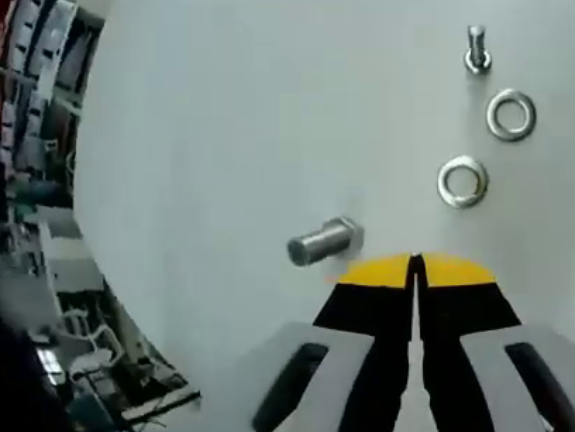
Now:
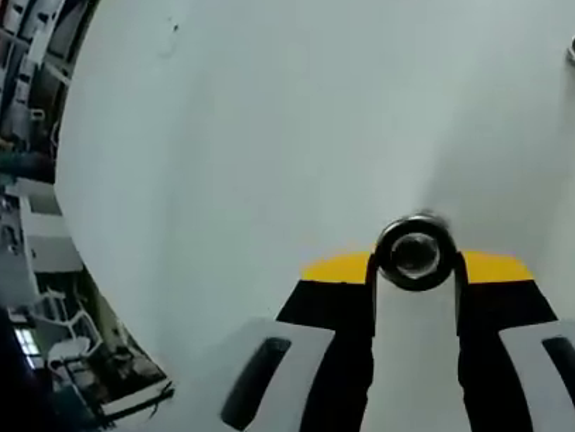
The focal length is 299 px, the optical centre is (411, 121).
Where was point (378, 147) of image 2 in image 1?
[305, 168]
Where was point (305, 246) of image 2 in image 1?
[261, 250]
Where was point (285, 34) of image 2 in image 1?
[236, 75]
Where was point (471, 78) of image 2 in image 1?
[375, 102]
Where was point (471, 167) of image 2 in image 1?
[377, 182]
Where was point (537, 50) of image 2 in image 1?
[437, 66]
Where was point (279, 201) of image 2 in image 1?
[241, 214]
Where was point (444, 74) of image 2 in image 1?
[353, 100]
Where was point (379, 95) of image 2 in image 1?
[303, 123]
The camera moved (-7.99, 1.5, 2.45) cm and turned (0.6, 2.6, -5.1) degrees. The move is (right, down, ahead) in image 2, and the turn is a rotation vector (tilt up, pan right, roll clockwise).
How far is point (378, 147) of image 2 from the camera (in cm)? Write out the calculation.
Same point in image 1: (305, 168)
Lens distortion: too large to triangulate
Depth by eye ≈ 20.7 cm
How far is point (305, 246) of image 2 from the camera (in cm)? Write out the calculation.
Same point in image 1: (261, 250)
Lens distortion: too large to triangulate
Depth by eye ≈ 20.2 cm
